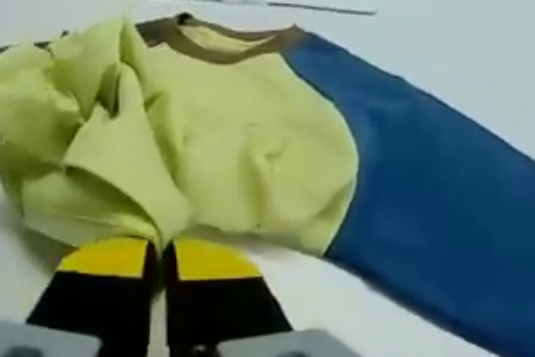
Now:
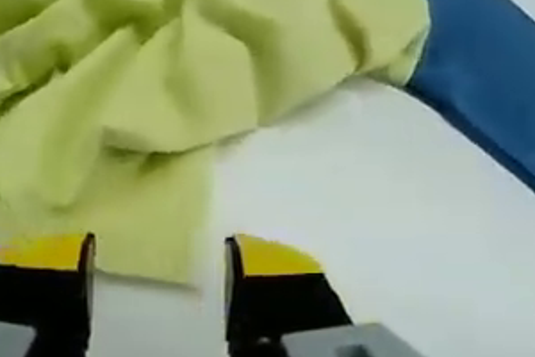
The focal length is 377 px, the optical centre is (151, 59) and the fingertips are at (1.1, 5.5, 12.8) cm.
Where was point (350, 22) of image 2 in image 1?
[272, 179]
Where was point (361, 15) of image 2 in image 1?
[283, 172]
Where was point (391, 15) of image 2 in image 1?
[314, 170]
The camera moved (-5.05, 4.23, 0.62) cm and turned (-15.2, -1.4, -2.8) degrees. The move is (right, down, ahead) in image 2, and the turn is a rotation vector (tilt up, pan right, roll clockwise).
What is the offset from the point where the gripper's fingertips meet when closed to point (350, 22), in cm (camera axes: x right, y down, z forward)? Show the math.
Match in image 1: (272, 179)
Lens distortion: too large to triangulate
Depth ≈ 18.2 cm
Right of the camera ≈ 10.7 cm
Down from the camera ≈ -2.0 cm
From the fingertips = (right, down, depth) − fingertips = (10.7, -2.0, 18.2) − (1.1, 5.5, 12.8) = (9.6, -7.5, 5.4) cm
Between the fingers? no
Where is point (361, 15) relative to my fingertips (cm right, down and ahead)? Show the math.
Match in image 1: (283, 172)
Lens distortion: too large to triangulate
Depth ≈ 18.1 cm
Right of the camera ≈ 11.3 cm
Down from the camera ≈ -2.4 cm
From the fingertips = (right, down, depth) − fingertips = (11.3, -2.4, 18.1) − (1.1, 5.5, 12.8) = (10.2, -7.9, 5.3) cm
Between the fingers? no
